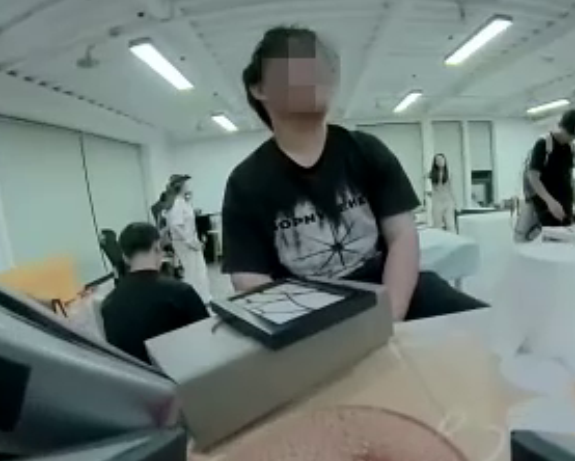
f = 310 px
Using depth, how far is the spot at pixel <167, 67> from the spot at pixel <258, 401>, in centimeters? 317.9 centimeters or so.
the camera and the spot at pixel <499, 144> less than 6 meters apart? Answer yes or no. Yes
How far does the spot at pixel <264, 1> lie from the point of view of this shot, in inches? 93.0 inches or so.
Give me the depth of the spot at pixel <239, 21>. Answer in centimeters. Maybe 263.2 centimeters.
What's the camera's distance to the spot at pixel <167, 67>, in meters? Somewhere near 2.739 meters.
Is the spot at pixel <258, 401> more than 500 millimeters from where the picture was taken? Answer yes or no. No
